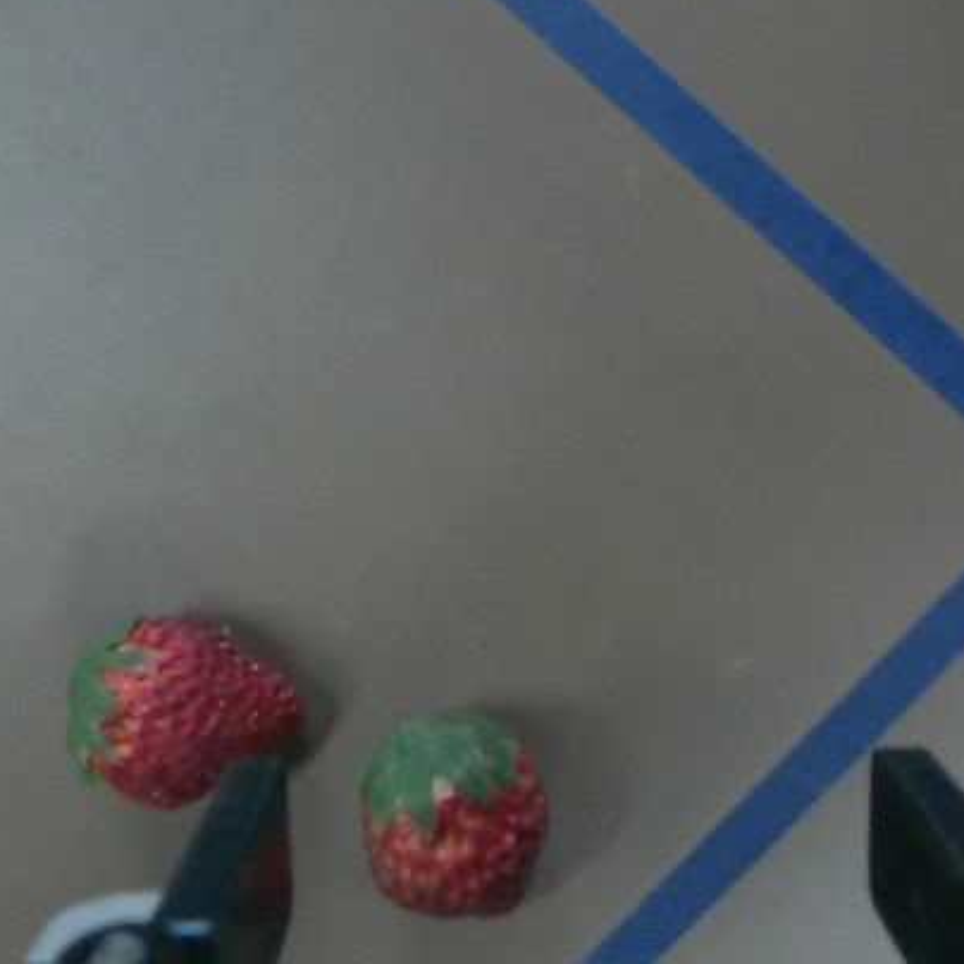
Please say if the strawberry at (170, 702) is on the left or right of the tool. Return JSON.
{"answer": "left"}
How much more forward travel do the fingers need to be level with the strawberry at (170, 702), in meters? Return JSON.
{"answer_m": 0.019}
